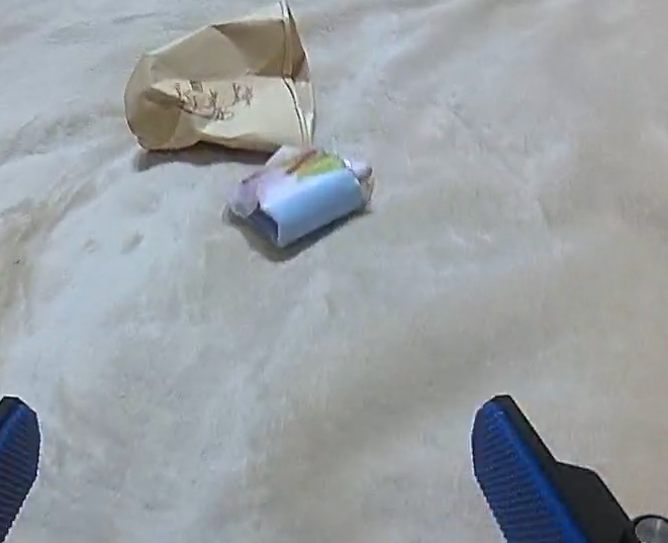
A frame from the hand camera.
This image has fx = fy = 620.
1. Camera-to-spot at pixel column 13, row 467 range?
97 millimeters
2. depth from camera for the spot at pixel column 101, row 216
271 millimeters
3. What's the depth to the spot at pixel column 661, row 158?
263 millimeters
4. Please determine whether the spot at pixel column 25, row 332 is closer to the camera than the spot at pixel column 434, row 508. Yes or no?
no
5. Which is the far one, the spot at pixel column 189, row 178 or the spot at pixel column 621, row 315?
the spot at pixel column 189, row 178
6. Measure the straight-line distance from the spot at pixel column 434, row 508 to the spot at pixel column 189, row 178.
185 millimeters
